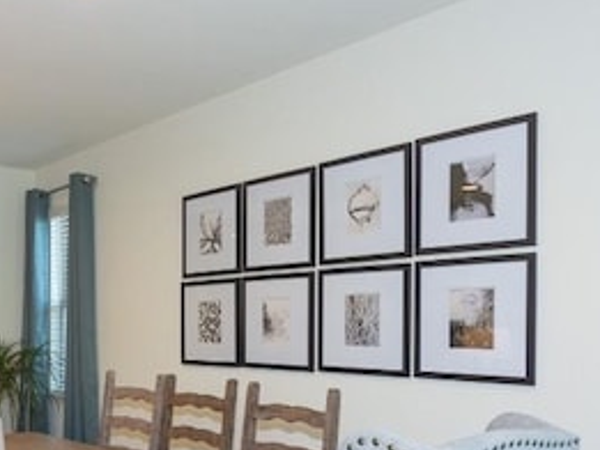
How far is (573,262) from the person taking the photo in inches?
103

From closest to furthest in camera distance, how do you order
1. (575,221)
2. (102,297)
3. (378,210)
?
1. (575,221)
2. (378,210)
3. (102,297)

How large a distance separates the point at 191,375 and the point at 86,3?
1.99 metres

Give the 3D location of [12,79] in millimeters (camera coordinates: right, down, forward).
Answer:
(-1356, -698, 3364)

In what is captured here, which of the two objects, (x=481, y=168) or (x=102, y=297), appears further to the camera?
(x=102, y=297)

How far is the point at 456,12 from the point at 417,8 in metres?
0.14

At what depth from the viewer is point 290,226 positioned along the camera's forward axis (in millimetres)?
3427

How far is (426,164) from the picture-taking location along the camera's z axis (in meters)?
2.98

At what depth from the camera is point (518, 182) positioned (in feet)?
9.02

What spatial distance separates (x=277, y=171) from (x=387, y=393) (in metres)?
1.17

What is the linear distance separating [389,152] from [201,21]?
0.90 metres

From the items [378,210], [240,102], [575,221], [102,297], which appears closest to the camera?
[575,221]

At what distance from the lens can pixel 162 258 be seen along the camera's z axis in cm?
410

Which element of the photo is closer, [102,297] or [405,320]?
[405,320]

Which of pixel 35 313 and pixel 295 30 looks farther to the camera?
pixel 35 313

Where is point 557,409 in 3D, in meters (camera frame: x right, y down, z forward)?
(0.83, 0.62, 2.58)

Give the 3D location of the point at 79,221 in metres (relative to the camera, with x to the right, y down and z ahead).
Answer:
(-1.40, -0.03, 4.50)

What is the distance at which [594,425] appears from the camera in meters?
2.51

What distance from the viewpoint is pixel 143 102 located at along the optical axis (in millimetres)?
3848

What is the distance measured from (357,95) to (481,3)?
0.57 meters

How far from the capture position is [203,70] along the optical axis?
3.45 meters

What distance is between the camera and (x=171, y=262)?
159 inches

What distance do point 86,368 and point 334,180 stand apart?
80.8 inches
